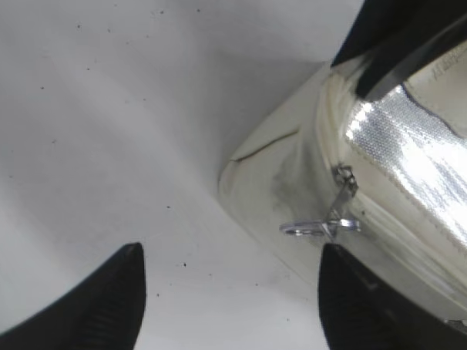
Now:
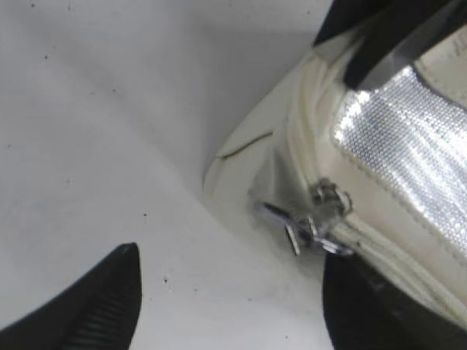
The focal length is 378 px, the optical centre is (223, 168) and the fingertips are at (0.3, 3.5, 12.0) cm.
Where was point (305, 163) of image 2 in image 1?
[329, 149]
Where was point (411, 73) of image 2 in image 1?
[402, 91]
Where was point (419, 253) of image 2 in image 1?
[411, 223]
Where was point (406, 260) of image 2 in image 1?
[400, 228]
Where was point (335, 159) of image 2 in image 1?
[347, 151]
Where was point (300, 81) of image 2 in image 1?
[325, 89]
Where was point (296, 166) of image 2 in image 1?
[322, 151]
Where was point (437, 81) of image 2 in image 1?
[421, 97]
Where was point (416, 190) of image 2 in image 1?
[407, 176]
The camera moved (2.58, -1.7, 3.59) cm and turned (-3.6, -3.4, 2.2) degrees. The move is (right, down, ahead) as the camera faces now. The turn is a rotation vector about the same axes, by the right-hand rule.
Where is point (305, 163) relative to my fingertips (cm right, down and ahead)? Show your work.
Match in image 1: (329, 149)
Lens distortion: small
Corrected for the turn = (329, 149) rotated by (3.6, 3.4, -2.2) degrees = (353, 120)
Disparity in x = 353 - 305 = 48 px
Pixels from centre = 353 - 223 = 130 px
Depth = (focal length × move right - pixels from centre × move ahead) / disparity = (378 × 2.58 - 130 × 3.59) / 48 = (975.24 - 466.7) / 48 = 508.54 / 48 = 10.6 cm
Right of the camera = (x - centre x) × depth / focal length = (305 - 223) × 10.6 / 378 = 2.3 cm
Down from the camera = (y - centre y) × depth / focal length = (163 - 168) × 10.6 / 378 = -0.1 cm
Offset = (right, down, depth) - fingertips = (2.3, -0.1, 10.6) - (0.3, 3.5, 12.0) = (2.0, -3.6, -1.4) cm
Is that point where the fingertips would close? no
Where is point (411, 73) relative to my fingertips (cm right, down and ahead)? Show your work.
Match in image 1: (402, 91)
Lens distortion: small
Corrected for the turn = (402, 91) rotated by (3.6, 3.4, -2.2) degrees = (430, 55)
Disparity in x = 430 - 411 = 19 px
Pixels from centre = 430 - 223 = 207 px
Depth = (focal length × move right - pixels from centre × move ahead) / disparity = (378 × 2.58 - 207 × 3.59) / 19 = (975.24 - 743.13) / 19 = 232.11 / 19 = 12.2 cm
Right of the camera = (x - centre x) × depth / focal length = (411 - 223) × 12.2 / 378 = 6.1 cm
Down from the camera = (y - centre y) × depth / focal length = (73 - 168) × 12.2 / 378 = -3.1 cm
Offset = (right, down, depth) - fingertips = (6.1, -3.1, 12.2) - (0.3, 3.5, 12.0) = (5.8, -6.6, 0.2) cm
Is that point where the fingertips would close? no
